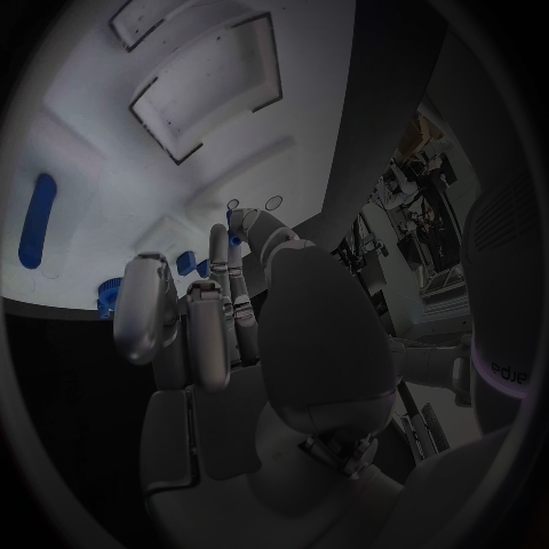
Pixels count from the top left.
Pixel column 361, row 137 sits 14 cm from the camera.
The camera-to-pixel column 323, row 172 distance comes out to 17 cm.
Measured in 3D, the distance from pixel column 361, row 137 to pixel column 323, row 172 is 6 cm.
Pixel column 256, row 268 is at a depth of 37 cm.
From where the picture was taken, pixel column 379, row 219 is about 262 cm away.
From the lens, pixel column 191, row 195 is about 11 cm away.
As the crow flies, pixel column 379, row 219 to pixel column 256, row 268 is 330 cm.
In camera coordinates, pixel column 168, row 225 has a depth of 12 cm.
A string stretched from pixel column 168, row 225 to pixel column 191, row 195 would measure 3 cm.
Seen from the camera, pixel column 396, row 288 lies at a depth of 253 cm.
